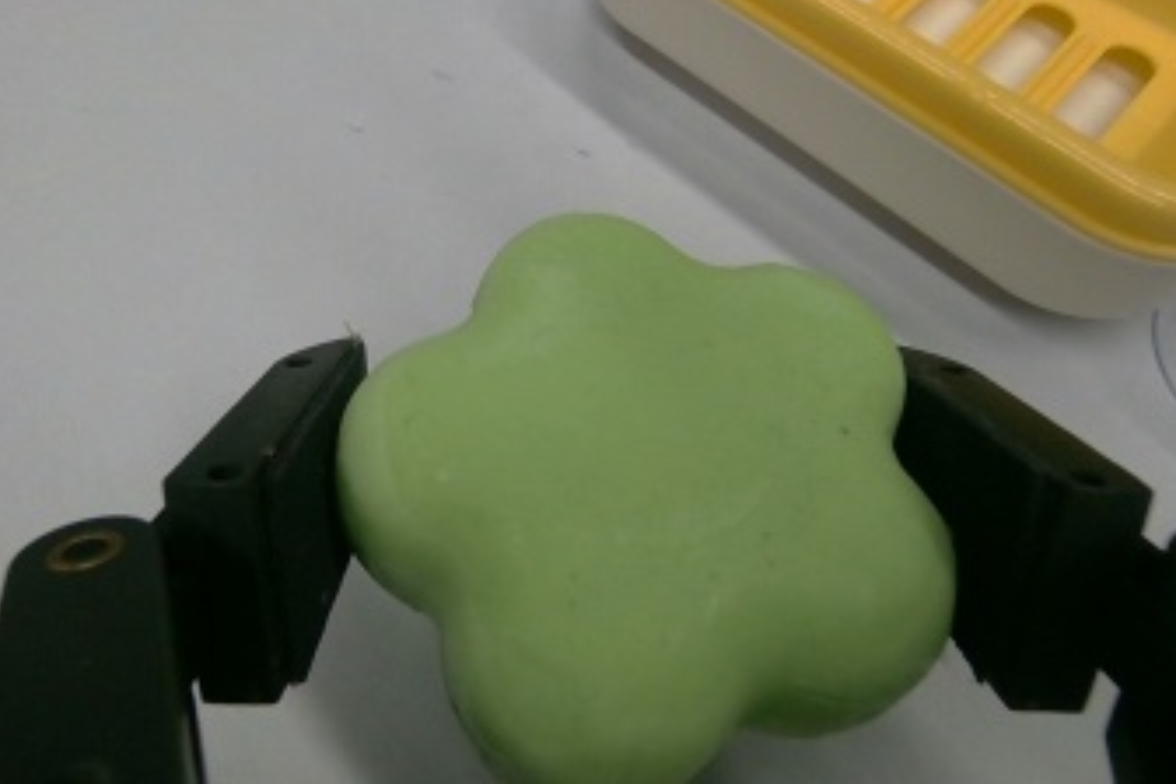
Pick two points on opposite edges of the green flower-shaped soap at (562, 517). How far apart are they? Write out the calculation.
True size ≈ 5.6 cm
Endpoints: (380, 579), (901, 405)
Size in pixels = √((901 − 380)² + (579 − 405)²) = 549 px
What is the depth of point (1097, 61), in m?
0.15
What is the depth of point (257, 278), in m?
0.14
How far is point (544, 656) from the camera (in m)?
0.06
